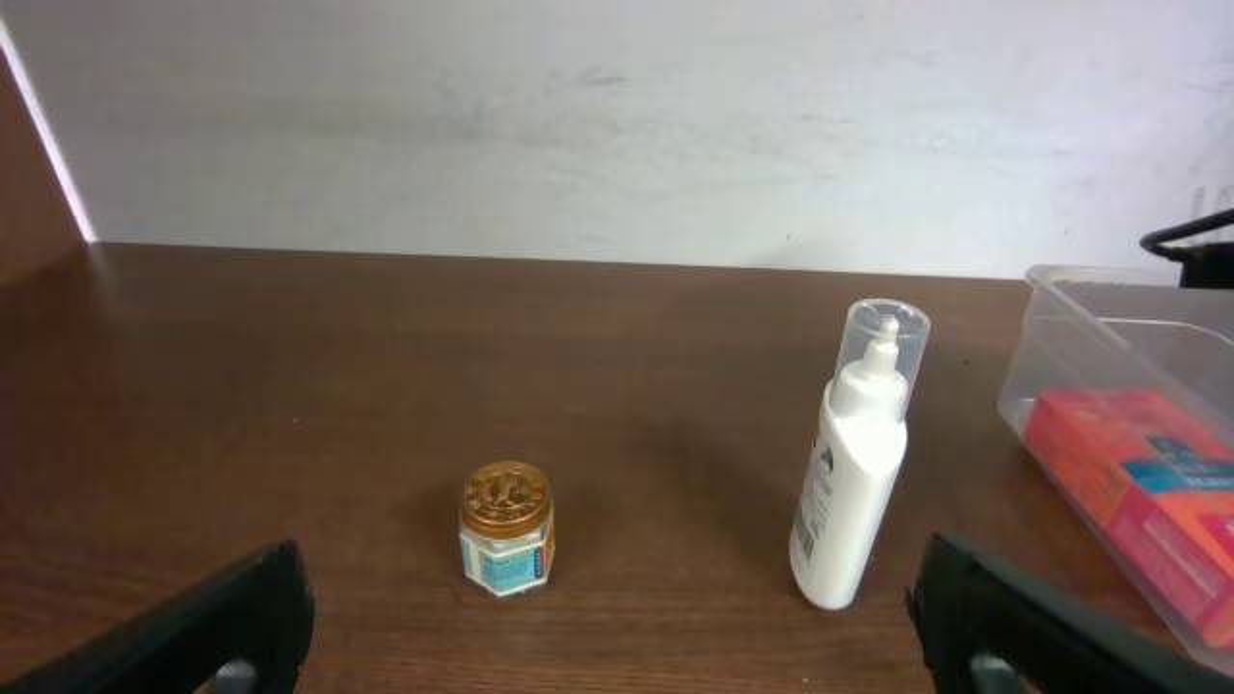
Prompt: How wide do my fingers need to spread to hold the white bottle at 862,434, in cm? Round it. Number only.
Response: 3

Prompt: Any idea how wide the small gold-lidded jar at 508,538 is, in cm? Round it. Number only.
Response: 4

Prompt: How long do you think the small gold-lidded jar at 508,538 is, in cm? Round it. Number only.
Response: 6

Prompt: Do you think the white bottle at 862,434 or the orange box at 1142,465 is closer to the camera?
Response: white bottle

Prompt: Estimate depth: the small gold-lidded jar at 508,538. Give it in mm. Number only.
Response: 266

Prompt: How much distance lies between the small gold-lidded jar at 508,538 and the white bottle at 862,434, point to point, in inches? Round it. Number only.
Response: 6

